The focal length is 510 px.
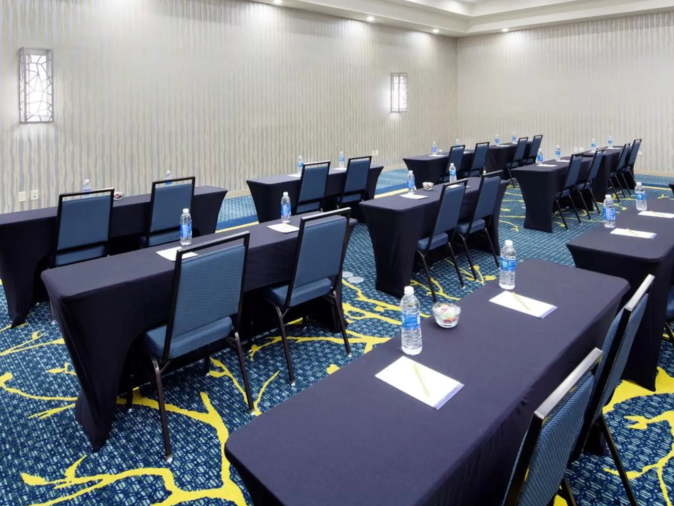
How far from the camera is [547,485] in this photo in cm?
135

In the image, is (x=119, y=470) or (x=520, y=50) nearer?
(x=119, y=470)

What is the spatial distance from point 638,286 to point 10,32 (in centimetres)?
757

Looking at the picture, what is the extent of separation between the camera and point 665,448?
2.48m

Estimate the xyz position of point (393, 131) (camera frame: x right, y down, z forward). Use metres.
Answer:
(1.44, -3.08, 12.85)

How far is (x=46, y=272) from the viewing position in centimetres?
269

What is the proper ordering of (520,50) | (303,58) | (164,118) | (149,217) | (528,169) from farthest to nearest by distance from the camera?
(520,50)
(303,58)
(164,118)
(528,169)
(149,217)

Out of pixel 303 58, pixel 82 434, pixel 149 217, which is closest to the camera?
pixel 82 434

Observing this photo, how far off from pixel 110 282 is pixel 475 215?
361 centimetres

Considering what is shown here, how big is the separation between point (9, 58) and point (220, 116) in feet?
10.8

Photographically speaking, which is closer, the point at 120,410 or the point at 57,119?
the point at 120,410

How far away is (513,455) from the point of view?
5.43ft

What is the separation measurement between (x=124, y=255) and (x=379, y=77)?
10.4 metres

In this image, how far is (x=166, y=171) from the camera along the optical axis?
27.7 ft

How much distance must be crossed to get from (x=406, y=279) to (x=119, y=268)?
247 centimetres

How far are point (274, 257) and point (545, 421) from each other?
2.34 metres

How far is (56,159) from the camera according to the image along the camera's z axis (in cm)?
717

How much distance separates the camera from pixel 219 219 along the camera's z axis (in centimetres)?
782

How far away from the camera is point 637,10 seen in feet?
35.5

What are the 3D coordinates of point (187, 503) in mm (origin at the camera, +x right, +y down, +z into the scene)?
(-640, 1072, 2200)

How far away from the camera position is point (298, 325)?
3.95 m

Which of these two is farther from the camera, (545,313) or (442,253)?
(442,253)

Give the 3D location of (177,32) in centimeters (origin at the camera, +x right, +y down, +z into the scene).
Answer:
(-262, -362, 831)
